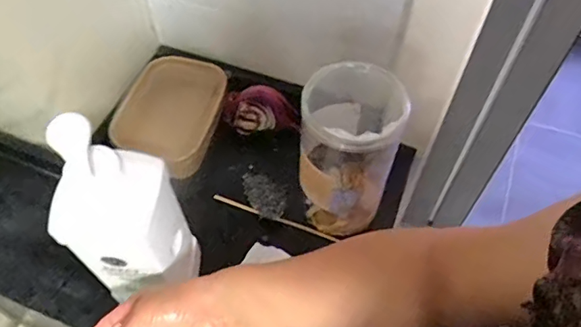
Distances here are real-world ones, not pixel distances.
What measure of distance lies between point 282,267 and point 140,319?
0.383 ft

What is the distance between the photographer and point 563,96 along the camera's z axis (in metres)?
1.484

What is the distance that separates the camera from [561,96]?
1484 millimetres

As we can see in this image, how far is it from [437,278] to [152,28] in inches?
20.19

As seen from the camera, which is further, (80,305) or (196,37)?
(196,37)

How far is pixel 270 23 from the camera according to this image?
24.00 inches

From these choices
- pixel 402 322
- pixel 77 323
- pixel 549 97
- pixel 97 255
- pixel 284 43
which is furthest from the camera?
pixel 549 97

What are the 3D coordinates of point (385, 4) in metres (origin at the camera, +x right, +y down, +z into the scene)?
(0.099, -0.167, 0.514)

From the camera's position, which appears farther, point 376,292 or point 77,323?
point 77,323

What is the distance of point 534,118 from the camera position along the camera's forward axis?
1.491 meters

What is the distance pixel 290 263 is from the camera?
1.331 feet

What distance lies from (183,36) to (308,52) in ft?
0.606

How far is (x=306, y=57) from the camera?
61.7 cm

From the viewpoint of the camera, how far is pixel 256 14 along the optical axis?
609mm

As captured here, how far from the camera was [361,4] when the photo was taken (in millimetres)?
530

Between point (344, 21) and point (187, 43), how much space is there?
24.1 cm

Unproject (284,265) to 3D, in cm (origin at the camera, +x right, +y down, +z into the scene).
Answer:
(-0.5, 8.4, 40.6)

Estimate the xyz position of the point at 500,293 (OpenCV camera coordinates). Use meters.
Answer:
(0.148, 0.092, 0.346)

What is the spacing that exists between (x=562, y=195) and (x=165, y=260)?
1310 millimetres

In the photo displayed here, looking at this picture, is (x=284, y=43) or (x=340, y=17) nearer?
(x=340, y=17)

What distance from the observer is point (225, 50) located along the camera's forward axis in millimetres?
669

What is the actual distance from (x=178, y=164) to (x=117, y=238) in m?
0.236

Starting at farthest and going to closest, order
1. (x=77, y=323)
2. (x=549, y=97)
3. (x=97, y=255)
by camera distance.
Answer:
1. (x=549, y=97)
2. (x=77, y=323)
3. (x=97, y=255)
